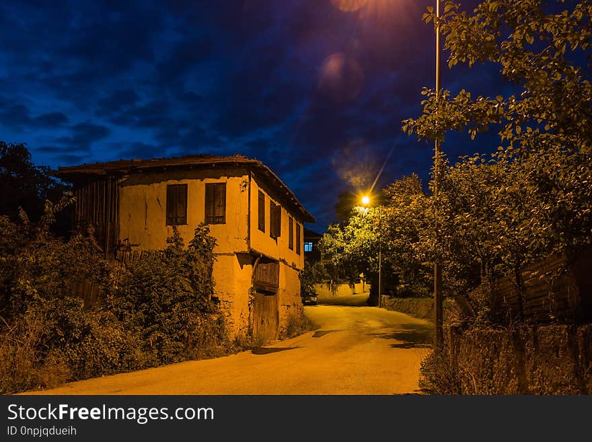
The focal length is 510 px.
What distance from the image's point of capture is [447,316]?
16.1 metres

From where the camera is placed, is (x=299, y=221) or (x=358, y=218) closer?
(x=299, y=221)

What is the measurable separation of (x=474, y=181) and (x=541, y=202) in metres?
5.53

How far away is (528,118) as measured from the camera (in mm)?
6602

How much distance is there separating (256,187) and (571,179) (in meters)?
14.4

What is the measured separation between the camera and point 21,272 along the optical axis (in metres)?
13.1

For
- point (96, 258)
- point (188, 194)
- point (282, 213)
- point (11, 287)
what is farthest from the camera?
point (282, 213)

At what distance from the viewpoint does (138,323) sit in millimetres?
14602

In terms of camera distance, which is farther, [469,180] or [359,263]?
[359,263]

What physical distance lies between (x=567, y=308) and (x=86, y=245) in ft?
48.2

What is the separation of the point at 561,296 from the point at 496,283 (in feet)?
8.49

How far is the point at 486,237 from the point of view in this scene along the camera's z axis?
955cm

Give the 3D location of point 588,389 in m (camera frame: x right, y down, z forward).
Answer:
(3.52, 2.03, 6.11)

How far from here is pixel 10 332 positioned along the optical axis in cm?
1193

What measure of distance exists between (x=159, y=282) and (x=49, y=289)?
2944mm

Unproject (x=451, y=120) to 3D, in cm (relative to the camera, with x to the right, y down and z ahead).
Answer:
(212, -137, 692)

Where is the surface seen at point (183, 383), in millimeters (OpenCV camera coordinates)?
(-2362, 3399, 10641)

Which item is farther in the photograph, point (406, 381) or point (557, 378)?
point (406, 381)

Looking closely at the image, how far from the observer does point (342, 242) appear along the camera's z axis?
45.1m

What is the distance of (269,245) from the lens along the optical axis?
2133 centimetres

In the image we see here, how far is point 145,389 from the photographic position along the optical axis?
10.0 m

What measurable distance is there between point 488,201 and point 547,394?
13.3 ft
